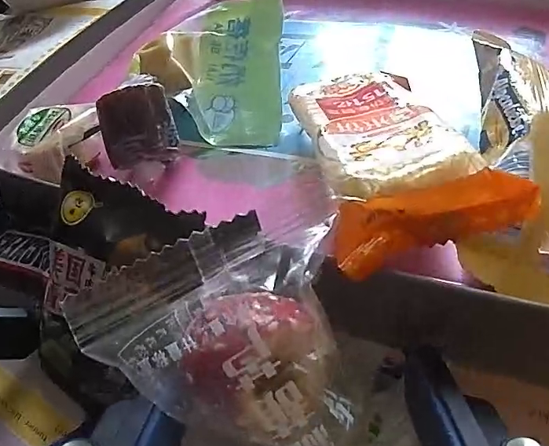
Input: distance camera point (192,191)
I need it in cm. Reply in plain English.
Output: Point (192,191) is at a depth of 17.8 cm.
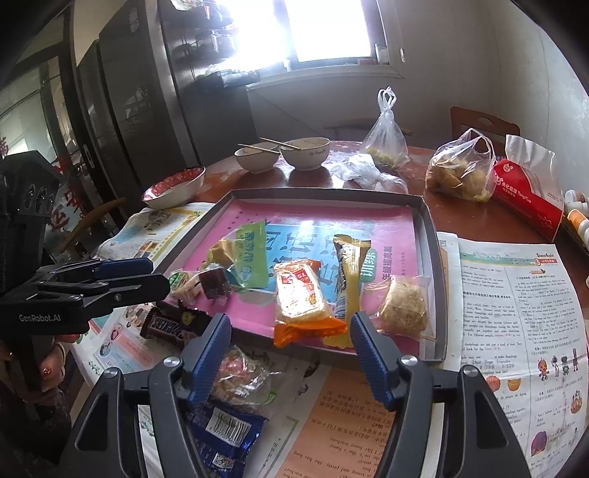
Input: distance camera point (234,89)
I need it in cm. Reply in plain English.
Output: Point (234,89) is at a depth of 98.4 cm.
